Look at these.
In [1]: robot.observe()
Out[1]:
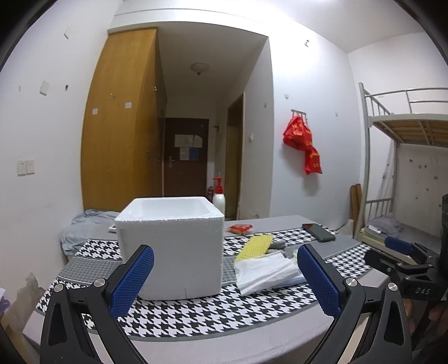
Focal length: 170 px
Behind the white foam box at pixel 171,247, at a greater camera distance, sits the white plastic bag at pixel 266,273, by 2 inches.
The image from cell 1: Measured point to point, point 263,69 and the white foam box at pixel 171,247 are 82 inches apart.
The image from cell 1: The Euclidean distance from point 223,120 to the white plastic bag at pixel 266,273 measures 131 inches.
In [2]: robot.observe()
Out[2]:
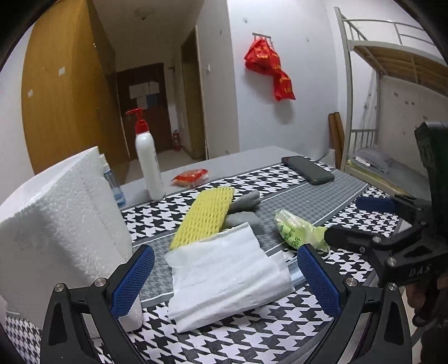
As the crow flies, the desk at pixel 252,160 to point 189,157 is 106 inches.
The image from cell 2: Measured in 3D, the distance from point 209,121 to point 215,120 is 7 inches.
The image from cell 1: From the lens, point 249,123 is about 81 inches away.
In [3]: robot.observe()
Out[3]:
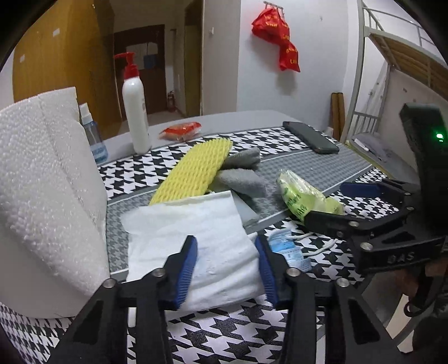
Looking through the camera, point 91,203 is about 5 inches away.
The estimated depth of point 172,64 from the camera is 105 inches.
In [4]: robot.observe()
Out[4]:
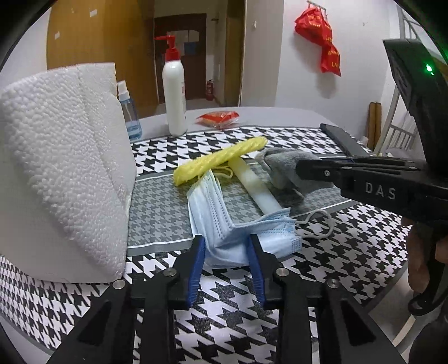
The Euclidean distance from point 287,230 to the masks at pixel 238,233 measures 2 inches.
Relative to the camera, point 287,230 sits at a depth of 5 inches.
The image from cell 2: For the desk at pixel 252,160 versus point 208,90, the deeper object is point 208,90.
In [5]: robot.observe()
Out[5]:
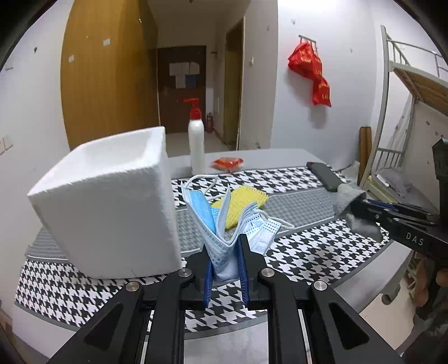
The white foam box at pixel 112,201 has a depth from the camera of 5 inches.
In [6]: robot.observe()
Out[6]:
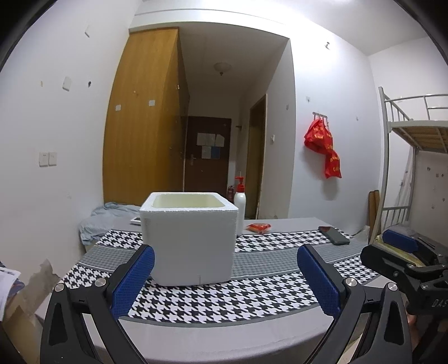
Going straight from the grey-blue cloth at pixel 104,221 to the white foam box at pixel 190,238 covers 49 inches.
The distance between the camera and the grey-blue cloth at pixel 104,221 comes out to 44 inches.
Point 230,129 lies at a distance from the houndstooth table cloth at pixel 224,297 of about 159 inches.
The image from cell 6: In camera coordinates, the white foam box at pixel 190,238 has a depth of 11 inches.
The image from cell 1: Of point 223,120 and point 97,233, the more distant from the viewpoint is point 223,120.
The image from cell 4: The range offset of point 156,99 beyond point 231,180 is 104 inches.
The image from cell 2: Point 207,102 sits 68 inches from the camera.
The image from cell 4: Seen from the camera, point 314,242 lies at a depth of 6 inches.
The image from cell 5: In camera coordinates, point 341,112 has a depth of 55 inches.
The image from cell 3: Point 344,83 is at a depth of 59 inches.
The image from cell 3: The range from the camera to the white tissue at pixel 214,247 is 5 inches.
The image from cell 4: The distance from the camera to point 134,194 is 8 inches.
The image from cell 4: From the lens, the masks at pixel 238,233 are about 5 inches away.
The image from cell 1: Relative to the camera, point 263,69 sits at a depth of 61 inches.
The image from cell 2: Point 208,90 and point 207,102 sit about 6 inches from each other.
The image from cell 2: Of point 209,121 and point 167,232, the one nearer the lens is point 167,232.
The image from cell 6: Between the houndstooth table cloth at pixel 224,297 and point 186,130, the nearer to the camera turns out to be the houndstooth table cloth at pixel 224,297.
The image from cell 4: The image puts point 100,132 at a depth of 4 inches.
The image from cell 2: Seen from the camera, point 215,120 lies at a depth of 67 inches.
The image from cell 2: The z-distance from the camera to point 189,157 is 120 inches.
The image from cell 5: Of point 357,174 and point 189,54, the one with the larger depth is point 189,54.
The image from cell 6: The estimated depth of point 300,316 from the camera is 9 inches.
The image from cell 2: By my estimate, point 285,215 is 9 inches from the camera.
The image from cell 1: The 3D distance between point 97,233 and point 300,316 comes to 26 inches.
